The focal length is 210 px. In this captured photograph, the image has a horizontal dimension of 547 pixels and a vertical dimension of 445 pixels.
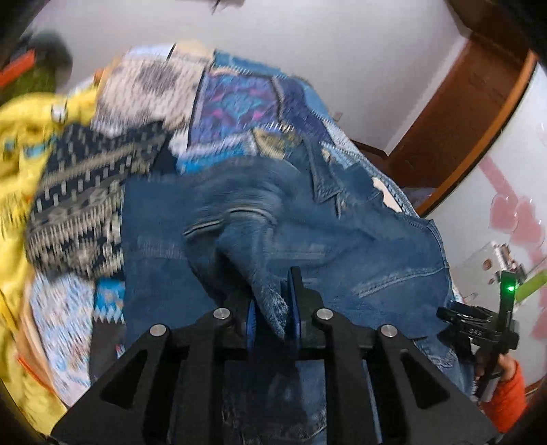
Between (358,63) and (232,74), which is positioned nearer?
(232,74)

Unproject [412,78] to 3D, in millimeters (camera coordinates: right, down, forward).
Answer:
(1285, -1323, 1302)

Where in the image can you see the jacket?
(246, 247)

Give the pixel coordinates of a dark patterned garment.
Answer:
(88,191)

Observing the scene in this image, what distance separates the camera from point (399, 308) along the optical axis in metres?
0.206

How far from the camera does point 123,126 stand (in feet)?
0.994

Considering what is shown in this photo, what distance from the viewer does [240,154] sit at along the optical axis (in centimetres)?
28.5

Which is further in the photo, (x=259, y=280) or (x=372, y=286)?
(x=372, y=286)

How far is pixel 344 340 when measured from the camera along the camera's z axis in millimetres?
62

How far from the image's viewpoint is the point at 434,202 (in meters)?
1.036

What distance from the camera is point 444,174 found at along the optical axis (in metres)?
1.392

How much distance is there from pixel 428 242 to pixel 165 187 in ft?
1.377

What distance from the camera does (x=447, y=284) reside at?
26.1cm

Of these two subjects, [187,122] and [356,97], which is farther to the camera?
[356,97]

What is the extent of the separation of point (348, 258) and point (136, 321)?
229 mm

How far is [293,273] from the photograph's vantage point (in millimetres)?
107

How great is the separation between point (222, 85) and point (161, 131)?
225 mm

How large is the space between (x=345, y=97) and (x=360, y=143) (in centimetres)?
61.3

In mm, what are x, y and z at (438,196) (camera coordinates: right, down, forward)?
(1017, -144, 1001)
